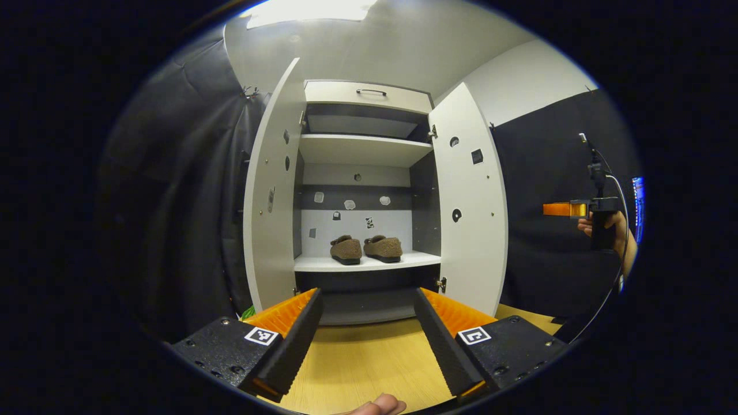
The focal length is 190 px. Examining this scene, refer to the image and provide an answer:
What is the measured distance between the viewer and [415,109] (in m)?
0.619

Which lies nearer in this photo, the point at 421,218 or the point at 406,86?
the point at 421,218

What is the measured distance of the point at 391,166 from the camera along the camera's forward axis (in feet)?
2.866

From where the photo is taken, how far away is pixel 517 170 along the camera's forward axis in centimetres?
98.9

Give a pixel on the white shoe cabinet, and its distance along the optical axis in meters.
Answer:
(369, 92), 0.588 meters

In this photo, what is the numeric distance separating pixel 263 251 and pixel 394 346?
523mm

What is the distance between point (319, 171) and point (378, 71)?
1795 millimetres

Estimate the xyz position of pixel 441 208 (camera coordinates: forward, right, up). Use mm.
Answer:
(591, 246, 3)

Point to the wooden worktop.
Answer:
(369, 360)

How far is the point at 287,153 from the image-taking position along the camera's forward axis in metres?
0.411

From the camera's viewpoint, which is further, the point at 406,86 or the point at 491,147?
the point at 406,86

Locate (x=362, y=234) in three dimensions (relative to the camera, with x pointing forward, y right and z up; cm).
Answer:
(80.9, -2.8, -12.4)

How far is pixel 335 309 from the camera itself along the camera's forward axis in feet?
1.731

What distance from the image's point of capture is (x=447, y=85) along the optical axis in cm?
171.8

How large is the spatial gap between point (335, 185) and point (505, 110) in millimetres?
1662

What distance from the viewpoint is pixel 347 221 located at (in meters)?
0.803

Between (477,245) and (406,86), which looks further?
(406,86)

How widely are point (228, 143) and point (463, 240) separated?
1.125 m

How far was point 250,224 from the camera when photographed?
0.742 feet
